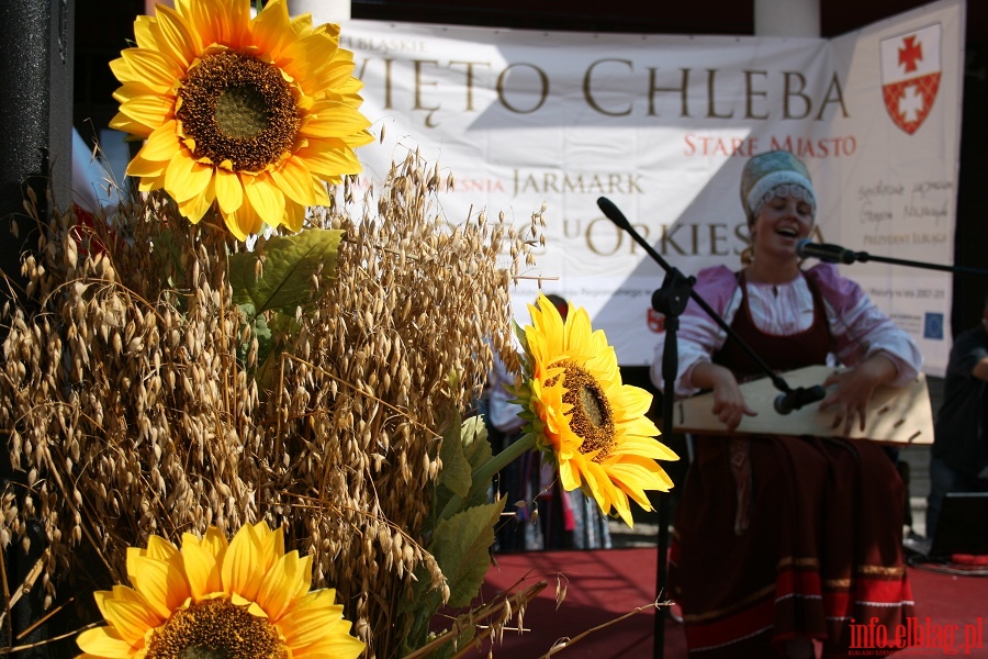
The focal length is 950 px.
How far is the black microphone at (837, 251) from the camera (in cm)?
300.4
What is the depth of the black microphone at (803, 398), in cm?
303.9
